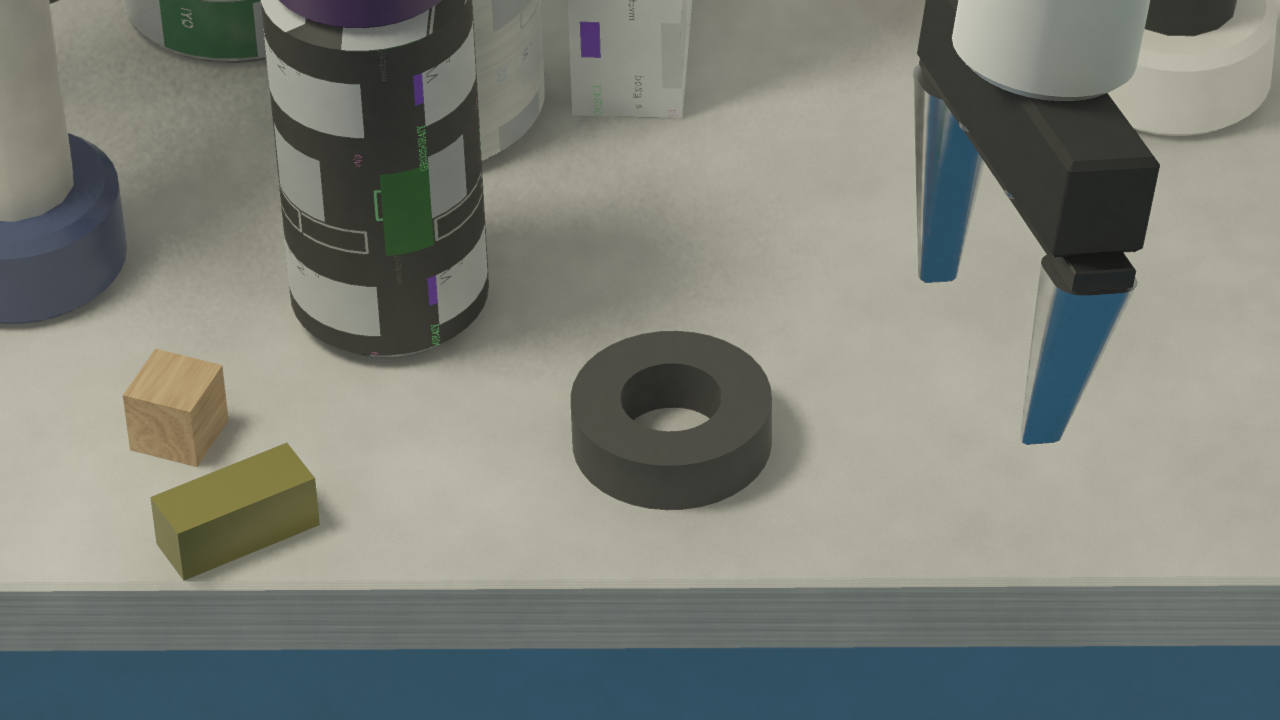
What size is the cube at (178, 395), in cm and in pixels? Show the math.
Real size ≈ 3.3 cm
Opposite edges: (163, 458), (188, 357)
Size in the image = √((188 - 163)² + (458 - 357)²) = 104 px
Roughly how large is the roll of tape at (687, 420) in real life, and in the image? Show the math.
Real size ≈ 6.3 cm
Opposite edges: (571, 420), (771, 420)
Size in the image = 771 - 571 = 200 px
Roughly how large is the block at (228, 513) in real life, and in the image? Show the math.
Real size ≈ 5.3 cm
Opposite edges: (156, 543), (314, 479)
Size in the image = √((314 - 156)² + (543 - 479)²) = 170 px
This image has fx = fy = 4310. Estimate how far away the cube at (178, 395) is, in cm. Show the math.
Depth = focal length × real size / size in the image = 4310 × 3.3 / 104 = 136.8 cm
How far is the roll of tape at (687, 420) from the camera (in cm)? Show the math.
Depth = focal length × real size / size in the image = 4310 × 6.3 / 200 = 135.8 cm
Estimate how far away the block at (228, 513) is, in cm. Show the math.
Depth = focal length × real size / size in the image = 4310 × 5.3 / 170 = 134.4 cm
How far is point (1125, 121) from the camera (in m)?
1.09
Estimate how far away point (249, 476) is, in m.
1.33
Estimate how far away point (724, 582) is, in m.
1.32
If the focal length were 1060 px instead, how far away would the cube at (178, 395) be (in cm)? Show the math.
Depth = focal length × real size / size in the image = 1060 × 3.3 / 104 = 33.6 cm
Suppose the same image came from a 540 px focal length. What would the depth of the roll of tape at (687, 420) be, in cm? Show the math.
Depth = focal length × real size / size in the image = 540 × 6.3 / 200 = 17.0 cm
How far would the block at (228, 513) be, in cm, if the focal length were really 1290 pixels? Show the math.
Depth = focal length × real size / size in the image = 1290 × 5.3 / 170 = 40.2 cm
